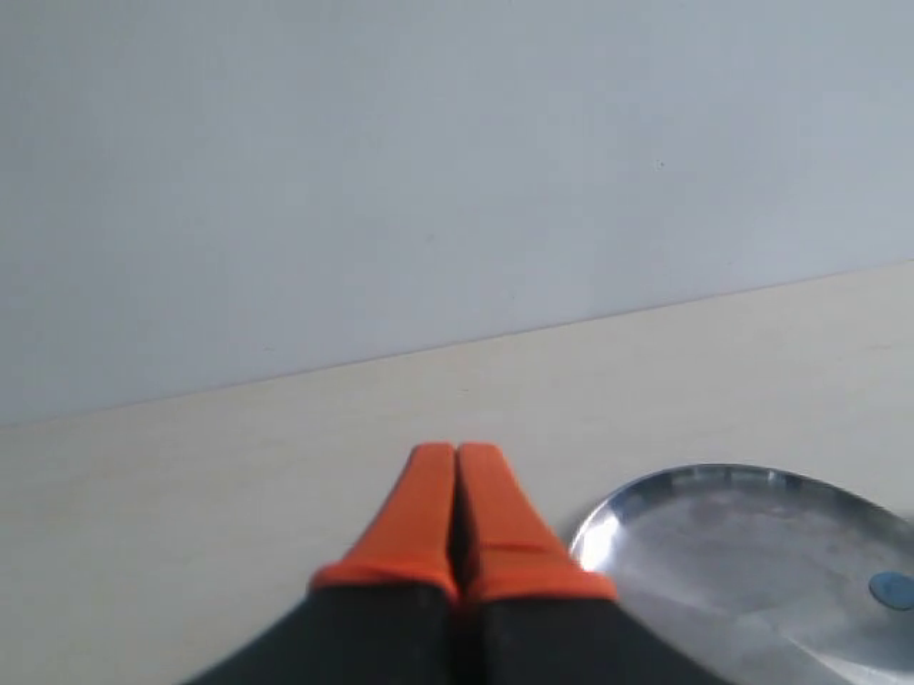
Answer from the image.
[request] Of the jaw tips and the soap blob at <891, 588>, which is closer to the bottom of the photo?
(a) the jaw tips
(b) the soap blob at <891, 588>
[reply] b
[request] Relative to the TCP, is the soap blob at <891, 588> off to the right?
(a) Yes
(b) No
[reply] a
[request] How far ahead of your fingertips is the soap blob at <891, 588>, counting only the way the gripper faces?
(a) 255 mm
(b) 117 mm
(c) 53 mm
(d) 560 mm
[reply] a
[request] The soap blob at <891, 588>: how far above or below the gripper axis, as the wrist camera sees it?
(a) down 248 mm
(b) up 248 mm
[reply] a
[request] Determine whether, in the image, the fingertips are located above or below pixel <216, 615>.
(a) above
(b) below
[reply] a
